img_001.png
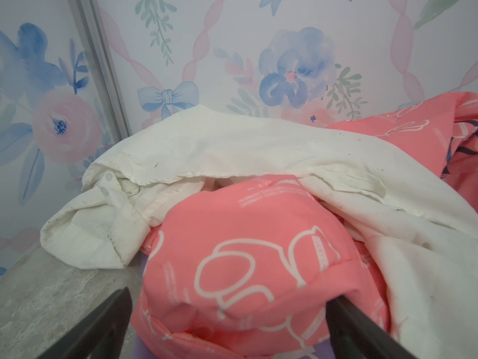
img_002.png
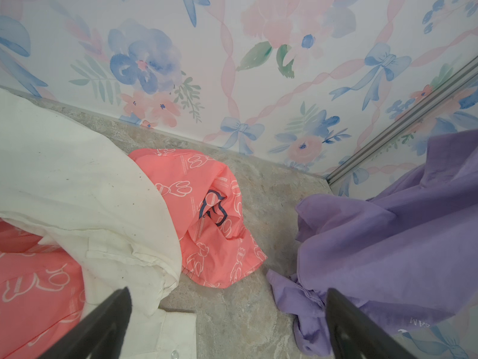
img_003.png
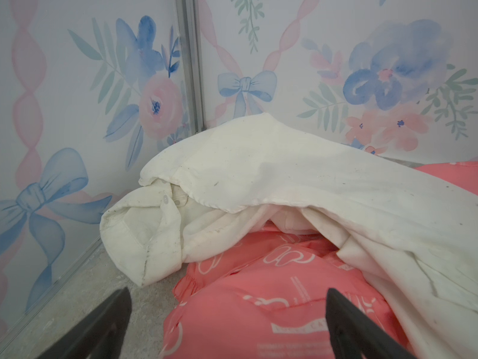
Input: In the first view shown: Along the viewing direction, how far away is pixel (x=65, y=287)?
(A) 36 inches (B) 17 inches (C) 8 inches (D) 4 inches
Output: (C) 8 inches
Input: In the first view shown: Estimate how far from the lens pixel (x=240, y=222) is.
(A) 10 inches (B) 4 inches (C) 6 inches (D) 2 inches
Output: (B) 4 inches
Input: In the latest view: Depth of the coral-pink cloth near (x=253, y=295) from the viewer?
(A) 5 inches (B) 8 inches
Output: (A) 5 inches
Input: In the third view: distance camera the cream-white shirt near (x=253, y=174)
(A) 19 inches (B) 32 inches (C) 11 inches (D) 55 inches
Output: (C) 11 inches
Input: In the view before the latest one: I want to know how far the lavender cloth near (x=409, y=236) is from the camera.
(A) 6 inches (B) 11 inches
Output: (B) 11 inches
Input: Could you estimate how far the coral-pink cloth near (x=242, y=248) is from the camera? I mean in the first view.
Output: 3 inches
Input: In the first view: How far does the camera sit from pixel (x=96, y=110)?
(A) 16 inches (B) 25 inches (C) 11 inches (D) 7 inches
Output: (A) 16 inches
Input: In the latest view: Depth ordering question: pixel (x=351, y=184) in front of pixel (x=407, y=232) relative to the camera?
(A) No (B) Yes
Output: (A) No
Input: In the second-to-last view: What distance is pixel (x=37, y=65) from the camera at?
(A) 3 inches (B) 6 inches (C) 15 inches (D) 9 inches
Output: (C) 15 inches
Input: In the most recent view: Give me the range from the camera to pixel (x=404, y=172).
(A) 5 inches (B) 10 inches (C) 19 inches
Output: (B) 10 inches
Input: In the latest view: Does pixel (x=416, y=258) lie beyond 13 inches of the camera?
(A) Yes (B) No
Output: (B) No
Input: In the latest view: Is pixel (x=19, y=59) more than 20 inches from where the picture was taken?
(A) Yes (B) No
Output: (B) No
